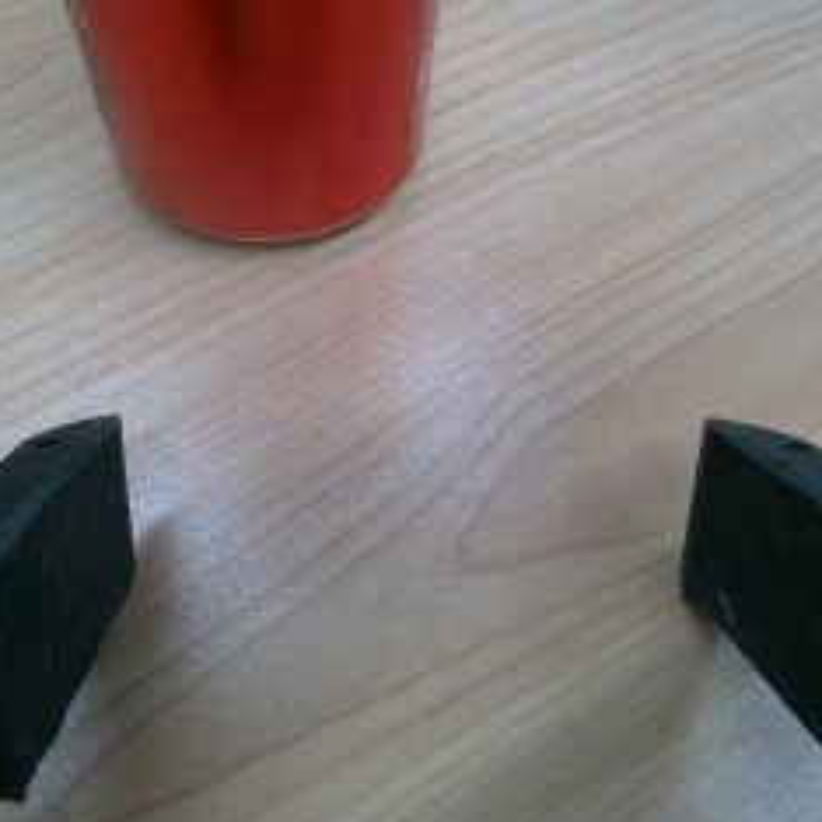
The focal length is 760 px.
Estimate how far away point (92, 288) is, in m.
0.13
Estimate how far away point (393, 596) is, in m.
0.10
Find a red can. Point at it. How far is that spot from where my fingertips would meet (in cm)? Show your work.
Where the fingertips would meet: pixel (400, 470), depth ≈ 11.4 cm
Red can: pixel (260, 92), depth ≈ 10.7 cm
Forward = object depth - fingertip depth = 10.7 - 11.4 = -0.7 cm
Right of the fingertips ≈ -2.0 cm
Down from the fingertips ≈ -5.4 cm
Straight-line distance = √(forward² + right² + down²) = √((-0.7)² + (-2.0)² + (-5.4)²) = 5.8 cm
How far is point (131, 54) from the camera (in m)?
0.10
